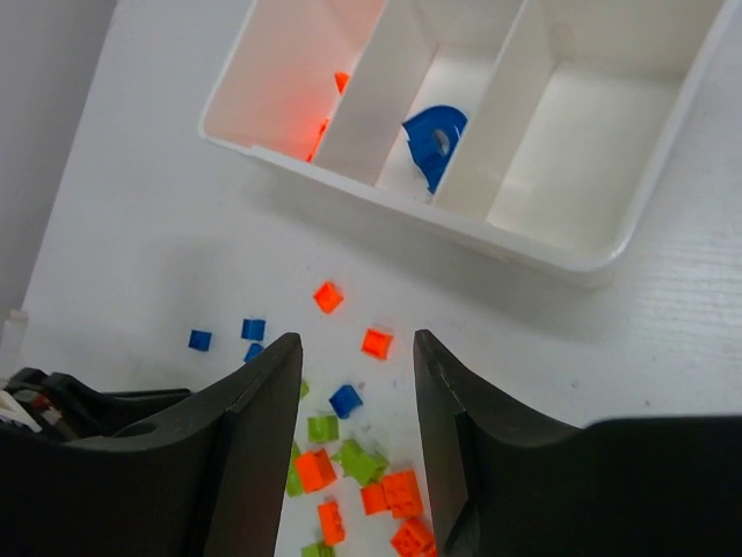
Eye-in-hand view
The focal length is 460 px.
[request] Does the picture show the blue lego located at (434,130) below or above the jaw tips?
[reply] Above.
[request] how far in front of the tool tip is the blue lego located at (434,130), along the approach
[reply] 17.3 centimetres.
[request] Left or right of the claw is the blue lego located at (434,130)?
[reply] Right.
